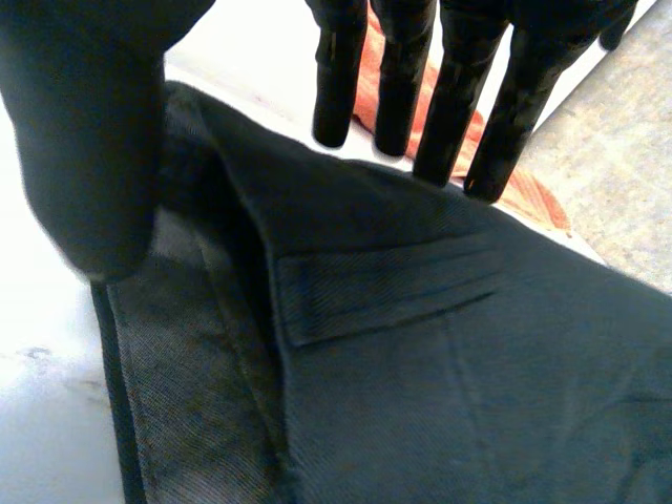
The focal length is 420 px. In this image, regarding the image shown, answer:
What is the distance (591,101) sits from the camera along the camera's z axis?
2.348 feet

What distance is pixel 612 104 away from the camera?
68.4cm

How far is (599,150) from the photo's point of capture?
685mm

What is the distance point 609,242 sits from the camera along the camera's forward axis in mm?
637

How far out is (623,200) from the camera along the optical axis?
63.6 cm

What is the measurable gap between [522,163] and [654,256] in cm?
29.3

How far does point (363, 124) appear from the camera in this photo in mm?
383

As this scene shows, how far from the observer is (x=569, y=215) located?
697 millimetres

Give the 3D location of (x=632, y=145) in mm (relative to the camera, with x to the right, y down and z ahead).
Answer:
(472, -162, 644)

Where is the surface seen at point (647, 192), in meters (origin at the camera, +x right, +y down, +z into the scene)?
(0.470, -0.084, 0.611)

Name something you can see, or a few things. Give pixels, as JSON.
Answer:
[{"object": "shorts", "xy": [440, 356]}]

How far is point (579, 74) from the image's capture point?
712 mm
